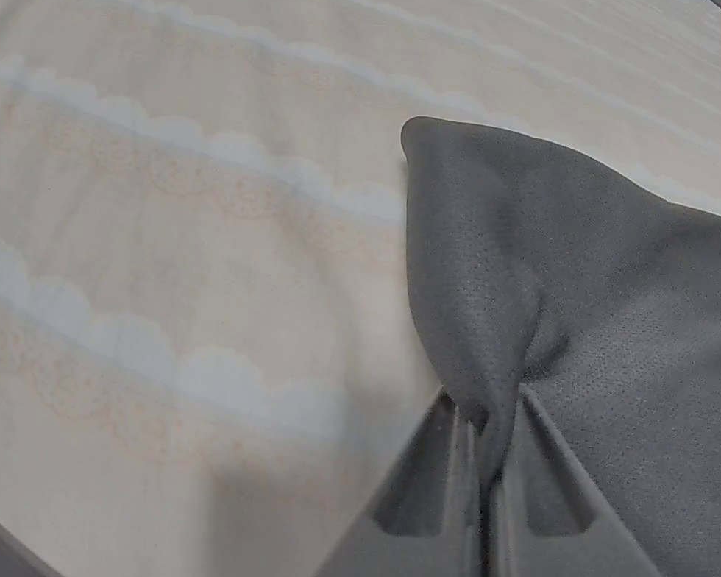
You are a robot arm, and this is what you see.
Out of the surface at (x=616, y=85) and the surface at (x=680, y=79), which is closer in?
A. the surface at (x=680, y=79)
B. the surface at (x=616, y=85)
B
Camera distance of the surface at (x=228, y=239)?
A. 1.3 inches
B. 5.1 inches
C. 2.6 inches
B
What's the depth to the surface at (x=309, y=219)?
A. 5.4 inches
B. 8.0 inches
A
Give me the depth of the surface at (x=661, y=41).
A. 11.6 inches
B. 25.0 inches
A
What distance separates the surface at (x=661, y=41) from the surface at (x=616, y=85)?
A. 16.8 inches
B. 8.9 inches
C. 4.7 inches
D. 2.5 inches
B
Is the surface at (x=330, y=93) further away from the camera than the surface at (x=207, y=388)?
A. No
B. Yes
B
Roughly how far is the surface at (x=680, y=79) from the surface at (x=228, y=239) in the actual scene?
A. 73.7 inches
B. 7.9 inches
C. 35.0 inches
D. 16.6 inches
D
